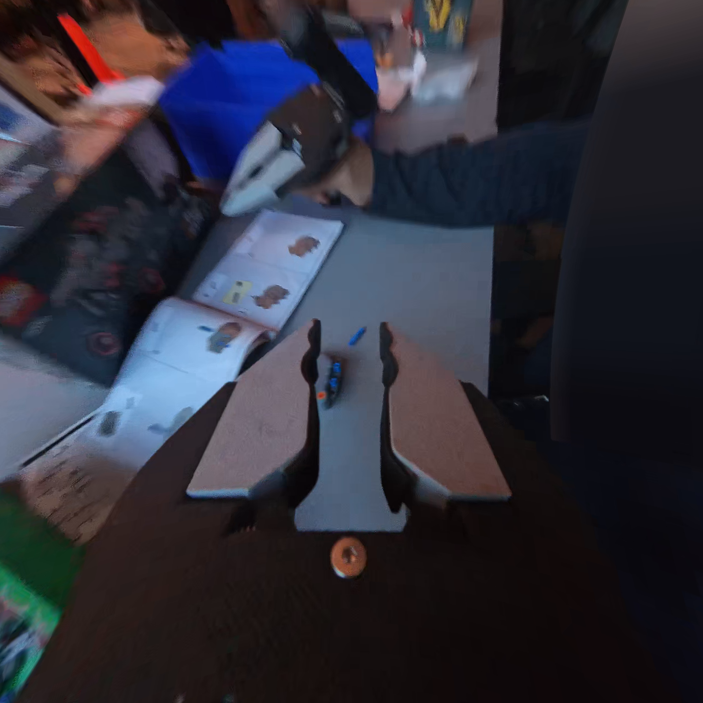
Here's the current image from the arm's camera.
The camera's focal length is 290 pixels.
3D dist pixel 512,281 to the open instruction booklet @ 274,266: 13.4 inches
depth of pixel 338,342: 12.6 inches
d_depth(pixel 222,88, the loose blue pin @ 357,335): 8.3 inches
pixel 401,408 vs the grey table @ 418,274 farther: the grey table @ 418,274
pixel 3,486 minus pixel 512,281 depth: -6.5 inches
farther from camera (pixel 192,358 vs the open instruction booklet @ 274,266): the open instruction booklet @ 274,266
